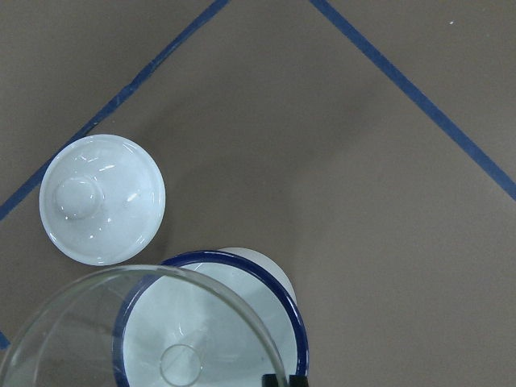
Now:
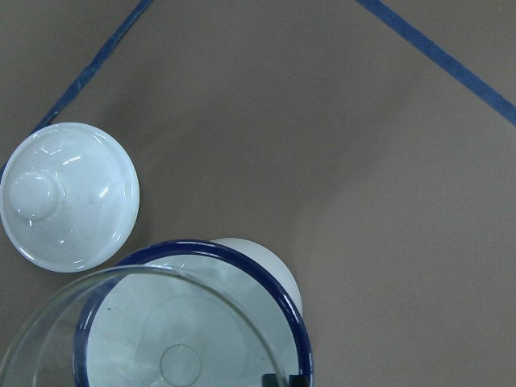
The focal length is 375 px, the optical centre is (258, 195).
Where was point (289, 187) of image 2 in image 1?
[294, 208]
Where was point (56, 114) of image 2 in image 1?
[95, 124]
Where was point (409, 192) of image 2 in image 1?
[396, 222]
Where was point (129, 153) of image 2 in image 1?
[158, 165]
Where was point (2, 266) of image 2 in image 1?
[34, 254]
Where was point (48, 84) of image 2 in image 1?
[90, 97]
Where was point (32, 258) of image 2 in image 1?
[65, 250]
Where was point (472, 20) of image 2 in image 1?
[461, 82]
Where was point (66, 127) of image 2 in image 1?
[106, 139]
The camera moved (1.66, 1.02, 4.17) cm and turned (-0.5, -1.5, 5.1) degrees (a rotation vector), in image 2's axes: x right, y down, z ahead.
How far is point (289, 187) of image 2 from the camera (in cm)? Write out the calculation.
Same point in image 1: (294, 208)
Lens distortion: small
With the camera's turn undone = (294, 208) rotated by (0.5, 1.5, -5.1) degrees = (305, 201)
Parallax in x = 305 − 289 = 16 px
Pixels from centre = 305 − 258 = 47 px
Depth = (focal length × move right − pixels from centre × move ahead) / parallax = (375 × 1.66 − 47 × 4.17) / 16 = (622.5 − 195.99) / 16 = 426.51 / 16 = 26.7 cm
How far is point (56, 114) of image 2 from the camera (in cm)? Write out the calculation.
Same point in image 1: (95, 124)
Lens distortion: small
With the camera's turn undone = (95, 124) rotated by (0.5, 1.5, -5.1) degrees = (101, 136)
Parallax in x = 101 − 56 = 45 px
Pixels from centre = 101 − 258 = -157 px
Depth = (focal length × move right − pixels from centre × move ahead) / parallax = (375 × 1.66 − (-157) × 4.17) / 45 = (622.5 − (-654.69)) / 45 = 1277.19 / 45 = 28.4 cm
